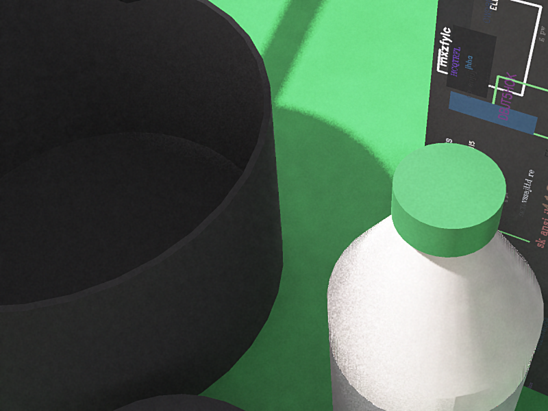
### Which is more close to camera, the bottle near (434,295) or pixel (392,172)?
bottle near (434,295)

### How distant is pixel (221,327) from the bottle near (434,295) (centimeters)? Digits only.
15.8

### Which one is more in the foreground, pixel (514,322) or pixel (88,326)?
pixel (514,322)

